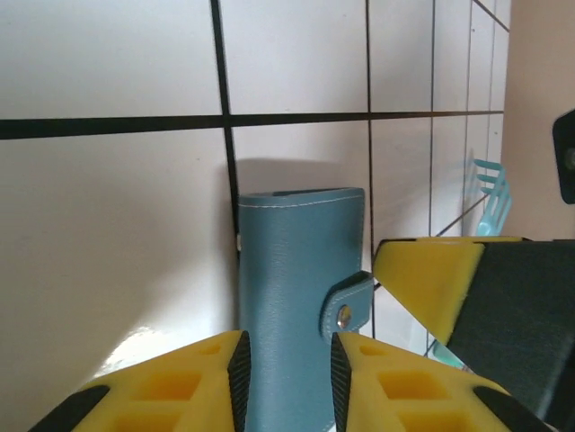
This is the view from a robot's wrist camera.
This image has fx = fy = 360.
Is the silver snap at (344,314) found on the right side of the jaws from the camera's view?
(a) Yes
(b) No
(a) Yes
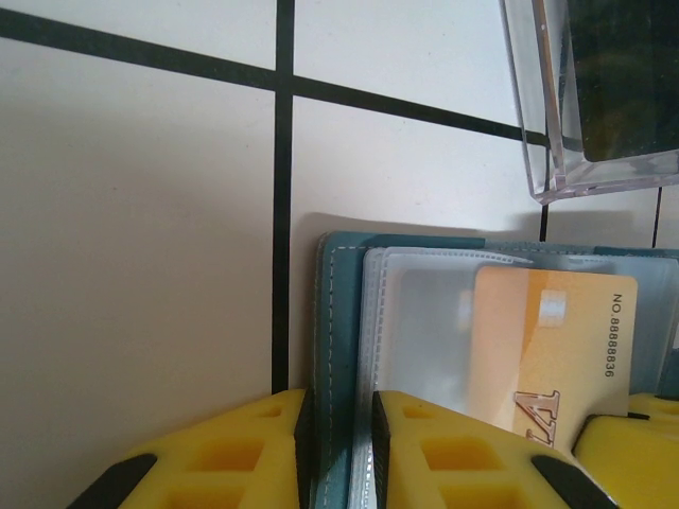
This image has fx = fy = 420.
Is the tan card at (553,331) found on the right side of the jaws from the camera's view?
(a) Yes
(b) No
(a) Yes
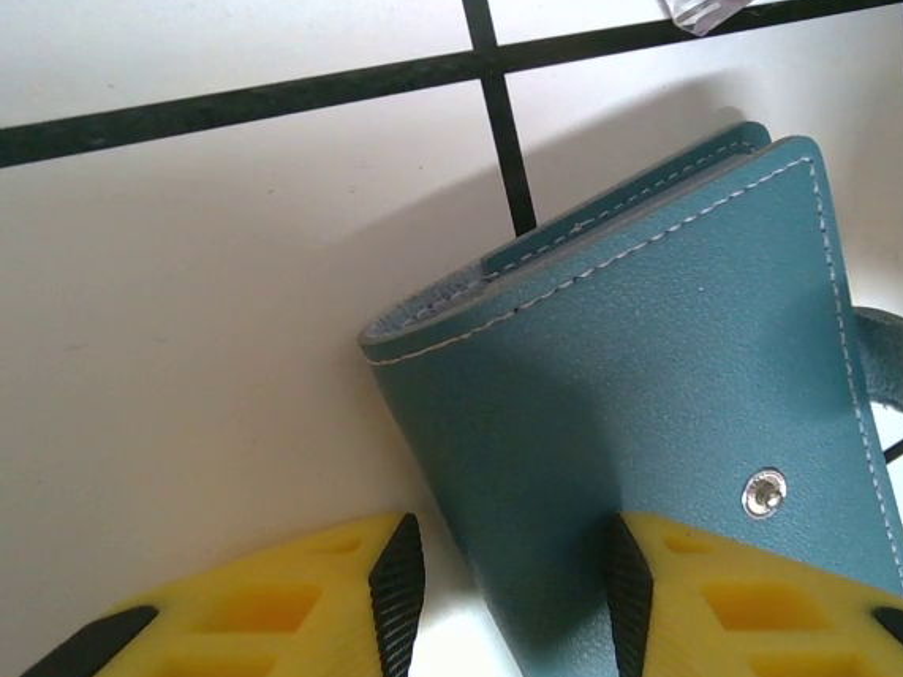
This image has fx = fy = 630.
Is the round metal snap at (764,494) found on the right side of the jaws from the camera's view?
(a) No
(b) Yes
(b) Yes
